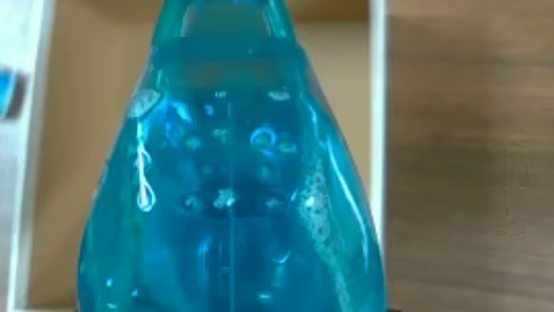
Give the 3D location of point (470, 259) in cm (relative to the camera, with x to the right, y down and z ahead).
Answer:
(11.3, 6.0, 40.1)

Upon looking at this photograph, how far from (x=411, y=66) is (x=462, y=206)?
0.090 m

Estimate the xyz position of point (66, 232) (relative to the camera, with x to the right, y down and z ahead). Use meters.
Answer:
(-0.118, 0.043, 0.376)

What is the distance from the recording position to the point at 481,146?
40.5 cm

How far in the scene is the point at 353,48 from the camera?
41.8 centimetres

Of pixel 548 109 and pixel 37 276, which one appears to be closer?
pixel 37 276

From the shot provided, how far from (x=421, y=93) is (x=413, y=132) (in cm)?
2.5

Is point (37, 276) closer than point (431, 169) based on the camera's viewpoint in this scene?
Yes

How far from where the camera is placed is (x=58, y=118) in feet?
1.199

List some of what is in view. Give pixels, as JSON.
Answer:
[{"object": "translucent teal bottle", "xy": [230, 177]}]

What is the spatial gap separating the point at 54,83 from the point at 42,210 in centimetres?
7.0

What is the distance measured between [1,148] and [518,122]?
0.345m

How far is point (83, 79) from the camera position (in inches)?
15.39

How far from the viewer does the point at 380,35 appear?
320 mm

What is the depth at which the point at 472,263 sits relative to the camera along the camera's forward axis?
40.1cm

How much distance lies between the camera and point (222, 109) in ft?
0.285

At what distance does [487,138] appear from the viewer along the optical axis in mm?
405
